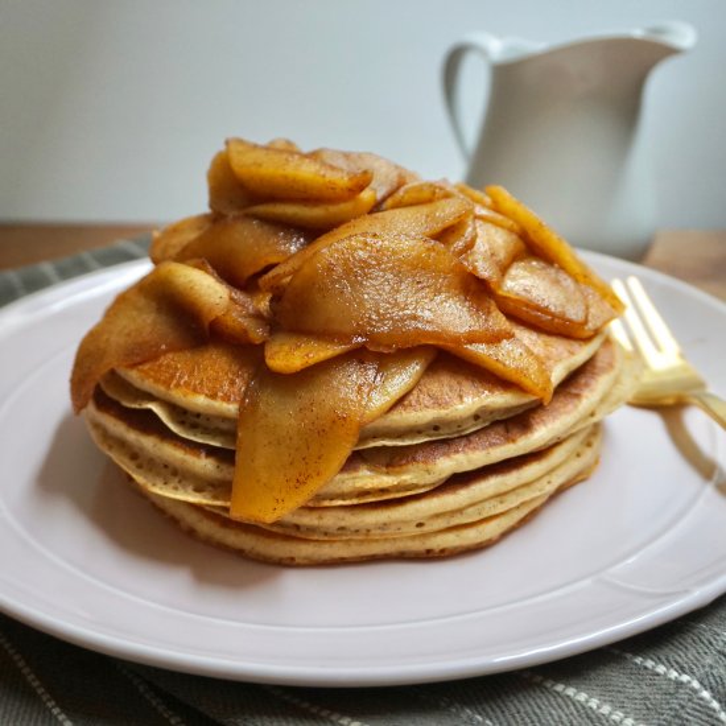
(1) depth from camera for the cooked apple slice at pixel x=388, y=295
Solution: 30.6 cm
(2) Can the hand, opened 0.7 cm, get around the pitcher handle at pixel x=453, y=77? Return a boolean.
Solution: false
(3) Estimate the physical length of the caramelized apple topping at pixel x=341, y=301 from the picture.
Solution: 12.0 cm
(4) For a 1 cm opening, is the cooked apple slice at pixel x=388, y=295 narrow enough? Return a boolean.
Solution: false
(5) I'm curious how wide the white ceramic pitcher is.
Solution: 9.6 cm
